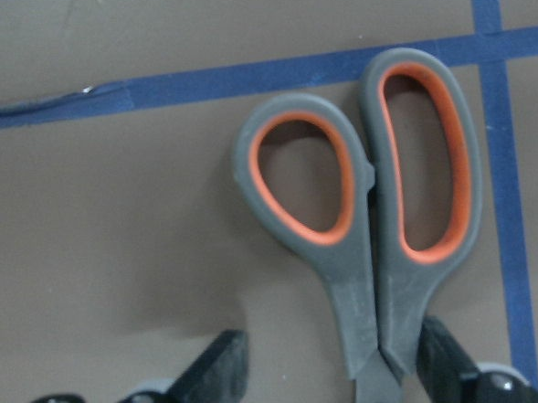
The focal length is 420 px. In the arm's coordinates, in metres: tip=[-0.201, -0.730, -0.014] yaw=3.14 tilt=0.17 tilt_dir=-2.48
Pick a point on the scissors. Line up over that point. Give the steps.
Scissors: pixel (378, 312)
Where the gripper would land: (325, 337)
Offset right in the image ≈ 0.013 m
Offset up in the image ≈ 0.017 m
Image right, in the arm's axes = (cos(yaw), sin(yaw)) = (cos(3.14), sin(3.14)) = (-1.000, 0.002)
Image up, in the arm's axes = (-sin(yaw), cos(yaw)) = (-0.002, -1.000)
Move = offset right × image right + offset up × image up = 0.013 × (-1.000, 0.002) + 0.017 × (-0.002, -1.000) = (-0.013, -0.017) m
Goal = tip + move = (-0.201, -0.730) + (-0.013, -0.017) = (-0.214, -0.747) m
Length of the move = √((-0.013)² + (-0.017)²) = 0.021 m
Lined up before the move (within 0.02 m)? 0.021 ≥ 0.02, so no
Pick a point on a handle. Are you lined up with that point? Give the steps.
Handle: pixel (411, 274)
Where the gripper would land: (325, 337)
Offset right in the image ≈ 0.023 m
Offset up in the image ≈ 0.029 m
Image right, in the arm's axes = (cos(yaw), sin(yaw)) = (cos(3.14), sin(3.14)) = (-1.000, 0.002)
Image up, in the arm's axes = (-sin(yaw), cos(yaw)) = (-0.002, -1.000)
Move = offset right × image right + offset up × image up = 0.023 × (-1.000, 0.002) + 0.029 × (-0.002, -1.000) = (-0.023, -0.029) m
Goal = tip + move = (-0.201, -0.730) + (-0.023, -0.029) = (-0.224, -0.759) m
Length of the move = √((-0.023)² + (-0.029)²) = 0.037 m
Lined up (within 0.02 m)? 0.037 ≥ 0.02, so no
